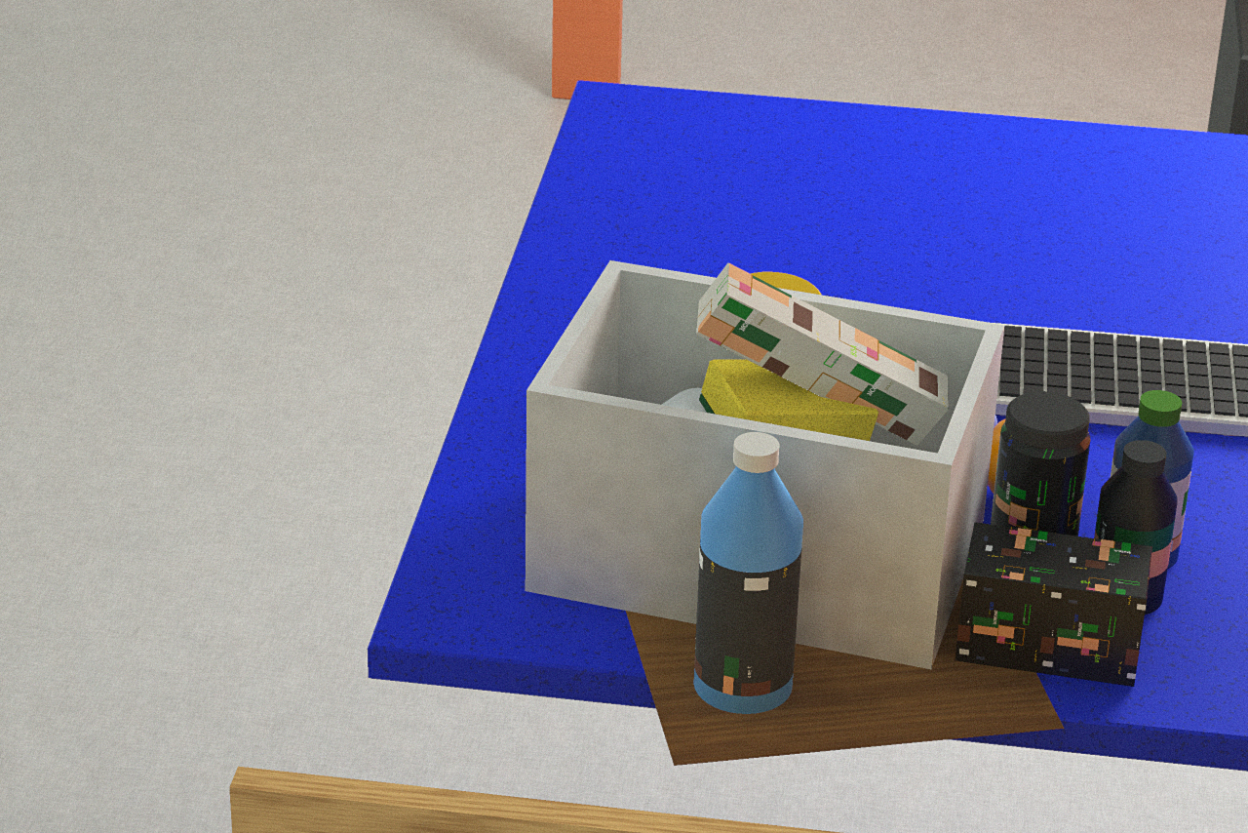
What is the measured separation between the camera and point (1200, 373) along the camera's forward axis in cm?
234.7

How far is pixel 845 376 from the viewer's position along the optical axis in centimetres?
204.5

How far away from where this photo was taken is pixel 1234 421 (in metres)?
2.29

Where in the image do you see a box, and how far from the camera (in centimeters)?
(1053,604), 198.7 centimeters

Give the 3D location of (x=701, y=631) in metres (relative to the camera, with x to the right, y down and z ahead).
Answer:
(0.053, 0.146, 1.960)

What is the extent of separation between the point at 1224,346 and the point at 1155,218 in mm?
262

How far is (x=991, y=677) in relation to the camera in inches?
79.30

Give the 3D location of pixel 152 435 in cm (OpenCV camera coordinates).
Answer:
(-63.2, 2.5, 386.0)

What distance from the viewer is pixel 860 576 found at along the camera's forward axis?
6.557ft

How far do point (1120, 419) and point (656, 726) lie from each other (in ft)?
3.81

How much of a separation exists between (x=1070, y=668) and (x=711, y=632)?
26.2 cm

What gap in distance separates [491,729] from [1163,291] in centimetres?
114.2

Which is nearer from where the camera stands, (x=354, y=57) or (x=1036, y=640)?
(x=1036, y=640)

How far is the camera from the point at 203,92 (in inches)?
187.96

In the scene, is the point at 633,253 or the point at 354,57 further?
the point at 354,57

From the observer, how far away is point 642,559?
6.710ft

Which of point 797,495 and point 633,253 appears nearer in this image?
point 797,495

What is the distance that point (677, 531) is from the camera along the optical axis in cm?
202.4
